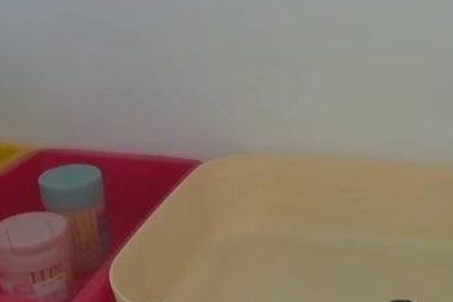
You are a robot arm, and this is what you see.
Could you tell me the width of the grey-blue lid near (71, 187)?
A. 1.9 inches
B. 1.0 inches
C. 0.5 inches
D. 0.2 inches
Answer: A. 1.9 inches
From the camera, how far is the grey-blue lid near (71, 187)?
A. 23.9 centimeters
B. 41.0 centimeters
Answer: B. 41.0 centimeters
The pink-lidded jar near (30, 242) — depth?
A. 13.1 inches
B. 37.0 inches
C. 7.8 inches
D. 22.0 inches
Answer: A. 13.1 inches
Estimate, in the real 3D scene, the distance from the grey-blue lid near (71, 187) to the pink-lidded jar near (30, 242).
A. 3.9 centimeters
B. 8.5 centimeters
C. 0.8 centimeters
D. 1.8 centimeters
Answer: B. 8.5 centimeters
